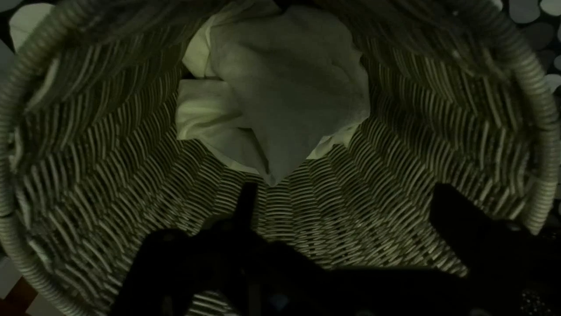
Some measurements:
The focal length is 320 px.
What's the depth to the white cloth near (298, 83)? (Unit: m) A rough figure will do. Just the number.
0.30
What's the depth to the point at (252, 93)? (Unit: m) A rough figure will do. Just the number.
0.29
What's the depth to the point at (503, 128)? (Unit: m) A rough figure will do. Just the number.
0.16
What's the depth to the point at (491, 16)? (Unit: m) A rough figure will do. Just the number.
0.11
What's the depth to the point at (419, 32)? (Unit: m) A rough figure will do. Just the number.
0.16
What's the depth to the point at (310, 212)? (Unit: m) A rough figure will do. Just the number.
0.34
